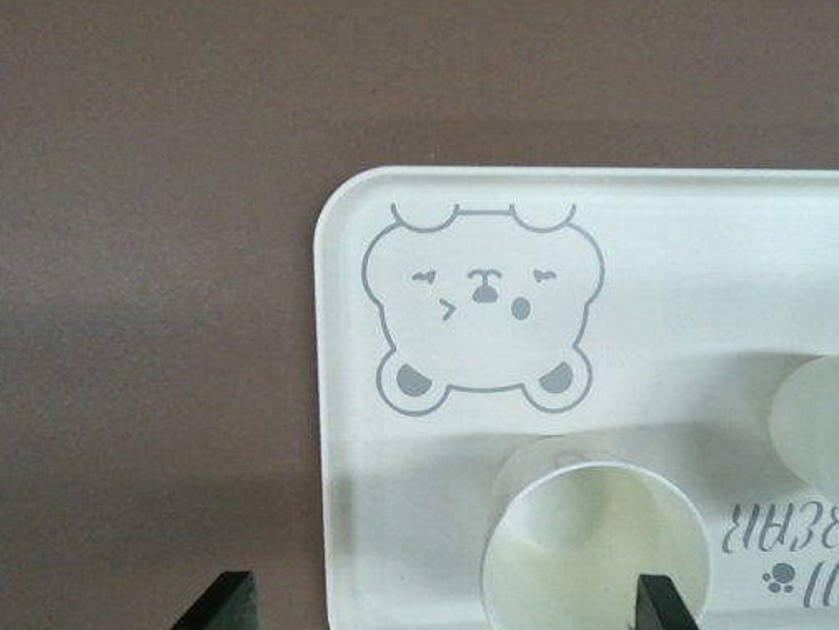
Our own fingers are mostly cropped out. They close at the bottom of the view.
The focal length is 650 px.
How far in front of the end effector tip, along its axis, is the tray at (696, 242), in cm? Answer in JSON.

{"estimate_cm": 12.6}

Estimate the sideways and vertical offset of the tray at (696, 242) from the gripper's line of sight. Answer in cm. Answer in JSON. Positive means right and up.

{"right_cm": 10.2, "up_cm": 10.5}

